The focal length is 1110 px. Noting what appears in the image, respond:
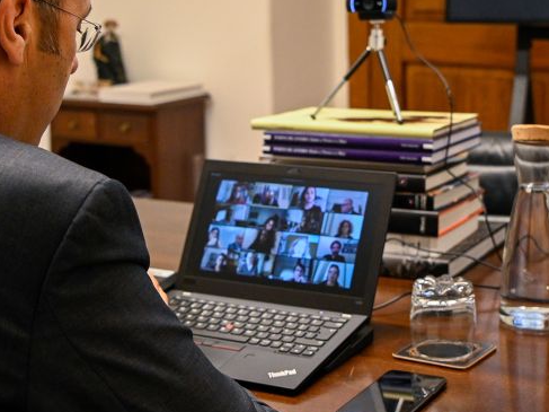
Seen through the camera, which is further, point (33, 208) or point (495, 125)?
point (495, 125)

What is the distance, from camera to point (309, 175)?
1586 mm

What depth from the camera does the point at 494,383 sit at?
1332mm

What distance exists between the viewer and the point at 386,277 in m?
1.81

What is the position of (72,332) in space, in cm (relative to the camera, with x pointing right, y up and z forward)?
(-17, -10, 93)

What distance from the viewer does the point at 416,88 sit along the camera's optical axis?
14.3 feet

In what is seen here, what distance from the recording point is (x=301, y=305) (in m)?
1.53

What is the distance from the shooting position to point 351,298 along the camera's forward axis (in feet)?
4.94

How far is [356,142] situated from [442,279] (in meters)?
0.32

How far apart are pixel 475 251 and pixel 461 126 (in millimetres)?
214

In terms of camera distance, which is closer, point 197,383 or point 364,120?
point 197,383

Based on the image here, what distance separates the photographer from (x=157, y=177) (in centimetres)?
422

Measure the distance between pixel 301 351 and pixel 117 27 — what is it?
3.43 metres

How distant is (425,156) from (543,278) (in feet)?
1.08

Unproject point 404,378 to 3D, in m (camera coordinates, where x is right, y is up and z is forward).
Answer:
(0.15, -0.20, 1.34)

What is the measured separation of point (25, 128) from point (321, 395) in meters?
0.46

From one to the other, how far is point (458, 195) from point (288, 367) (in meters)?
0.61

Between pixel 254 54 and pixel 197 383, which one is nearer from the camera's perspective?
pixel 197 383

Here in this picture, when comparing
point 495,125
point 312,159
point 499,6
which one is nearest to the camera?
point 312,159

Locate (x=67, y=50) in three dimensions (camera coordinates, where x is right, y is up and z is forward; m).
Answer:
(-0.22, 0.17, 1.18)

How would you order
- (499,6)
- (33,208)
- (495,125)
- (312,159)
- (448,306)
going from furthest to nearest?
(495,125) → (499,6) → (312,159) → (448,306) → (33,208)

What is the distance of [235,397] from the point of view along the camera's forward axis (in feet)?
3.37

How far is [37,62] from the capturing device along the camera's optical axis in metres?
1.14
